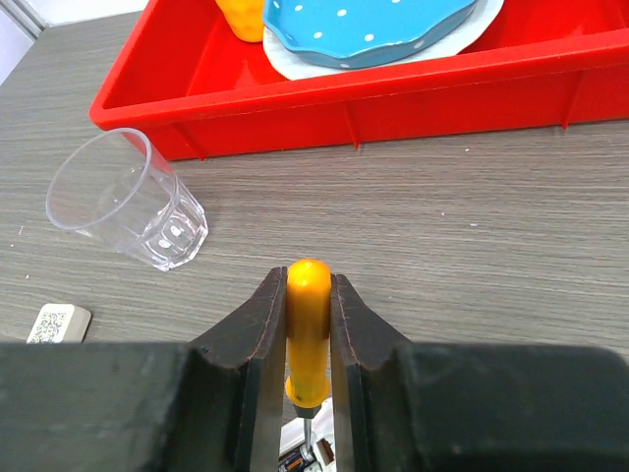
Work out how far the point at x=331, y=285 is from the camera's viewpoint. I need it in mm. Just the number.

128

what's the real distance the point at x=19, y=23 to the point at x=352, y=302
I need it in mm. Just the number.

829

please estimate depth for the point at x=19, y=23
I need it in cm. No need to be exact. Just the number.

64

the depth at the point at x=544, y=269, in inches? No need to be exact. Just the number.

9

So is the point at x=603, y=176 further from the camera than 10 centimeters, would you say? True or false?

True.

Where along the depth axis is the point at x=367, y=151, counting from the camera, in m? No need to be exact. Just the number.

0.31

